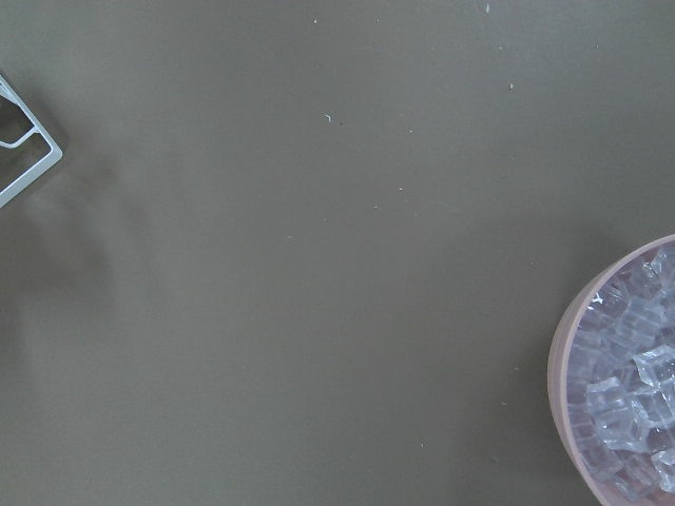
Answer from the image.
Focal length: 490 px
> Need depth of the point at (266, 433) from the camera. I need it in mm. No need to be exact.
approx. 382 mm
> Work out how far the point at (664, 105) is from the camera's viewpoint. I need it in mm. No need to be exact.
approx. 402 mm
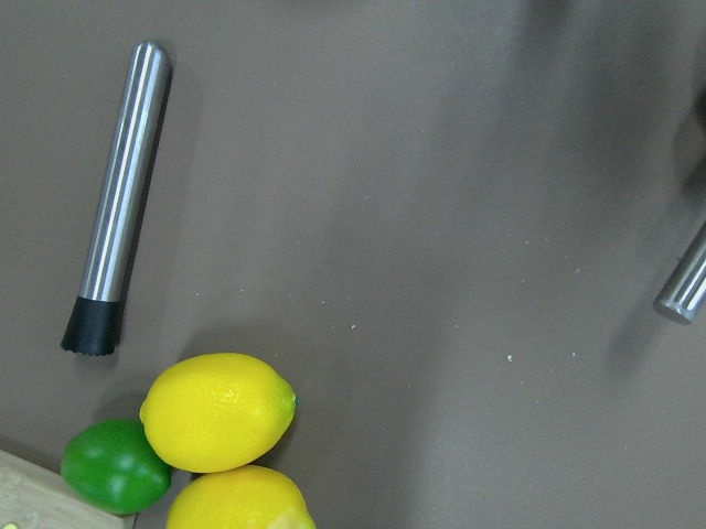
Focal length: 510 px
> Need depth of the point at (134, 272) from the camera. I need it in mm. No need to be exact.
approx. 348 mm
> Work out how far the point at (394, 100) is from the camera's viewpoint. I need it in mm. No need to be exact.
approx. 324 mm
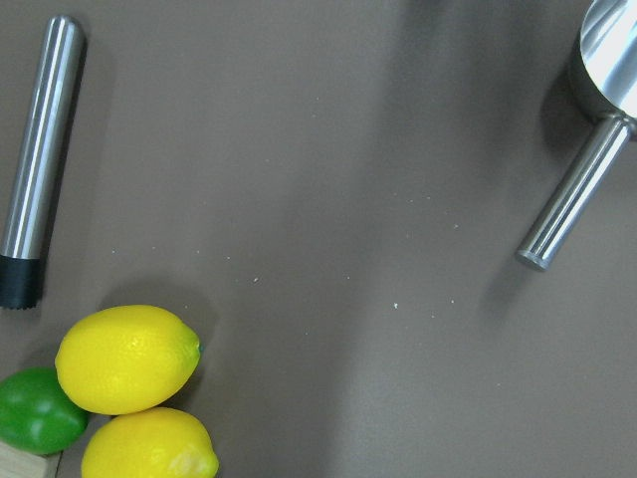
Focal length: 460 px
> Need depth of the point at (124, 209) from the camera. I need it in mm. No need to be exact.
approx. 331 mm
> Work out how far the point at (154, 347) is from the camera's viewpoint. I need it in mm. No need to be exact.
approx. 277 mm
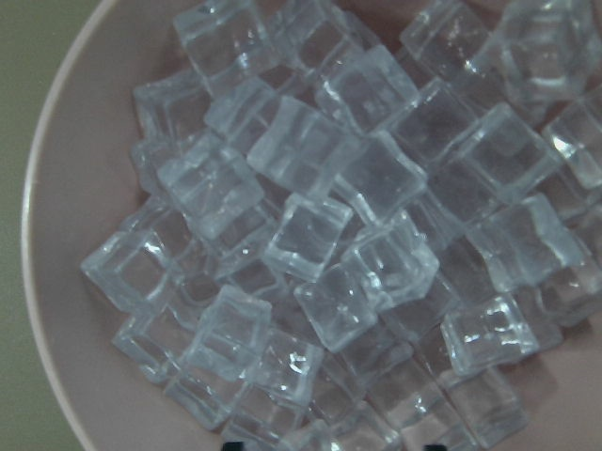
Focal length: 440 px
> Need depth of the point at (300, 285) from the camera. I need it in mm. No need to be exact.
approx. 147 mm
> Work out how far the point at (317, 318) is from the camera's viewpoint. I need it in mm. No need to be exact.
approx. 146 mm
